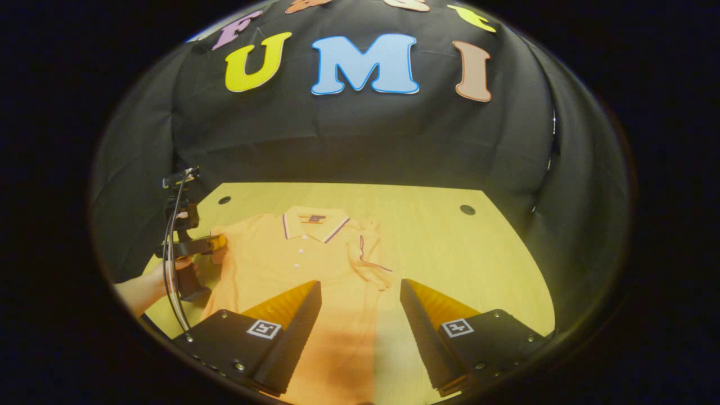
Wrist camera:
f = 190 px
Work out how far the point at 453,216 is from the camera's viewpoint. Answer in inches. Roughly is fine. 19 inches
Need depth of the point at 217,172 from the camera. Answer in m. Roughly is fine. 0.63 meters
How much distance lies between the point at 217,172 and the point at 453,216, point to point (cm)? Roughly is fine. 98 centimeters
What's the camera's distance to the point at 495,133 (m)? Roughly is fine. 0.47 meters
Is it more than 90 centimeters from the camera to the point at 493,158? no
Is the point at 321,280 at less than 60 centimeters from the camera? yes
